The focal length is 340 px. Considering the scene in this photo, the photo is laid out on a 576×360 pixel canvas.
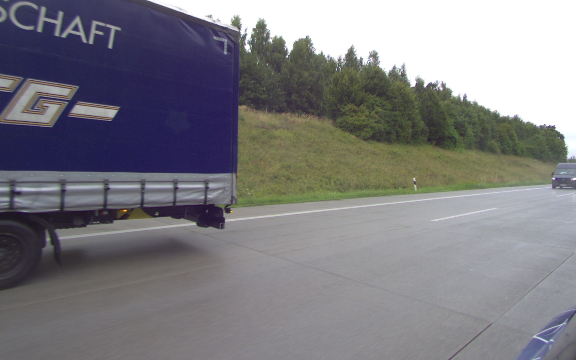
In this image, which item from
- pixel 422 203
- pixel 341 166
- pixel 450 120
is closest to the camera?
pixel 422 203

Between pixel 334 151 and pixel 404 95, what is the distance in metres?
22.5

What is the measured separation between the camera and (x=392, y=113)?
43.5 m

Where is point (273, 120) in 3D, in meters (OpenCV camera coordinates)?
(-1.40, -5.65, 32.87)

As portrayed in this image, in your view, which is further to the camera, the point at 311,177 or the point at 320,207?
the point at 311,177

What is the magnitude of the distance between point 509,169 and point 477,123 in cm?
1767

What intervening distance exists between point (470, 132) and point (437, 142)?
14012 millimetres

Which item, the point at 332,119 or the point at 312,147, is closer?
the point at 312,147

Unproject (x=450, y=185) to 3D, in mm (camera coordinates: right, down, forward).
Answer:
(14461, 483, 30821)

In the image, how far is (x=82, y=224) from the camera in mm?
5986

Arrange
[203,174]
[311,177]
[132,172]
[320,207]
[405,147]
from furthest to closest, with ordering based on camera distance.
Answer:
1. [405,147]
2. [311,177]
3. [320,207]
4. [203,174]
5. [132,172]

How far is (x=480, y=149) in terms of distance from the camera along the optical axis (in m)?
65.6

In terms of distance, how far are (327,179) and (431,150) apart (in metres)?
30.2

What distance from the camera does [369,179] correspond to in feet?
87.9

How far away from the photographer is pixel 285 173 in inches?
872

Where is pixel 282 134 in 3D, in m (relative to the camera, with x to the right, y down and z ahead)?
(-0.49, -3.89, 29.99)

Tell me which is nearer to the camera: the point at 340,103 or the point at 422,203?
the point at 422,203

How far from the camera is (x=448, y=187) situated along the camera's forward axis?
97.0 ft

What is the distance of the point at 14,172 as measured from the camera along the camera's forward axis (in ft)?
13.1

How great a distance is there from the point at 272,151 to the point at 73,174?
21190 mm

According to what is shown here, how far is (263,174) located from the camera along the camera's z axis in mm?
21389

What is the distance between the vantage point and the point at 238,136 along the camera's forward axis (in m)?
26.5

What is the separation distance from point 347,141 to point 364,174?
911 centimetres
